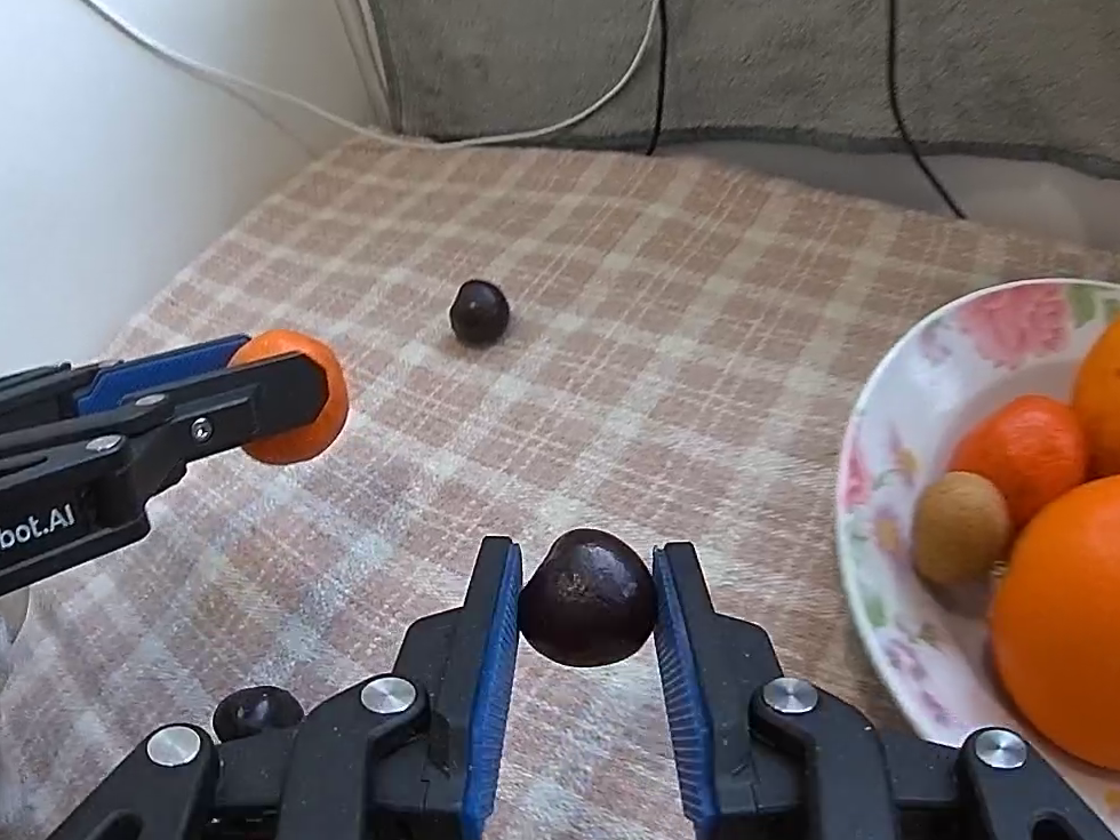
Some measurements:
Prompt: Find which of the dark plum and the floral plate lies farther from the camera.
Response: the floral plate

Prompt: Give your best guess for how wide the dark plum is.
Response: 2.2cm

Prompt: How distant is the tangerine at (1025, 455) from the dark plum at (585, 598)?
Response: 11.4cm

Prompt: What's the z-distance of the small brown fruit from the camera?
Response: 13.9cm

